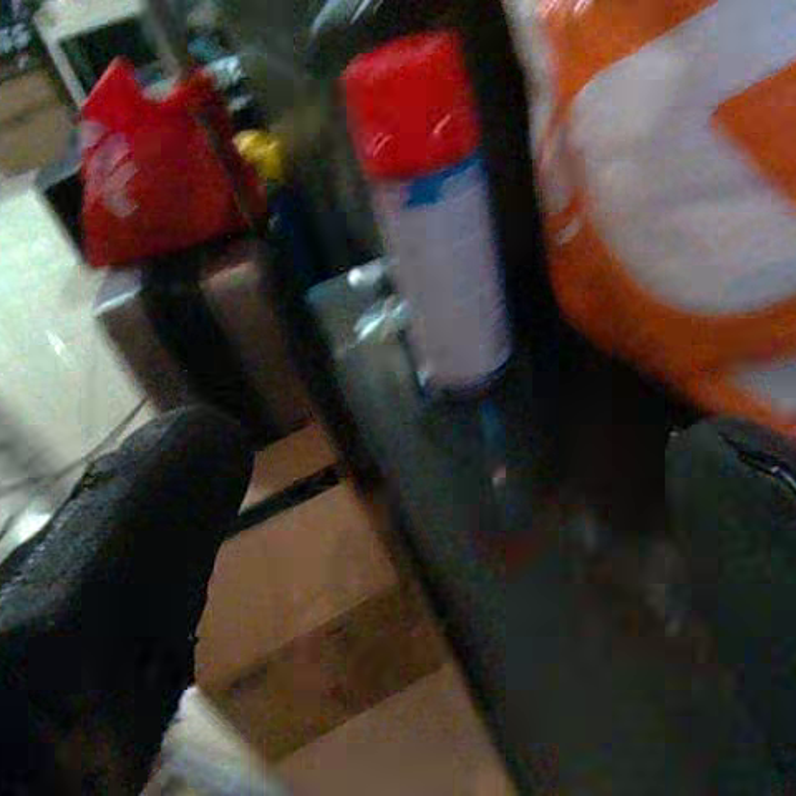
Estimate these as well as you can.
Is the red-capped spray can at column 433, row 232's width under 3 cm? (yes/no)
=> no
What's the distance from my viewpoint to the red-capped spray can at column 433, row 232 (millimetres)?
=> The depth is 387 mm.
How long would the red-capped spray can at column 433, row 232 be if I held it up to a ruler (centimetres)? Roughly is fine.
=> It's 21 cm long.
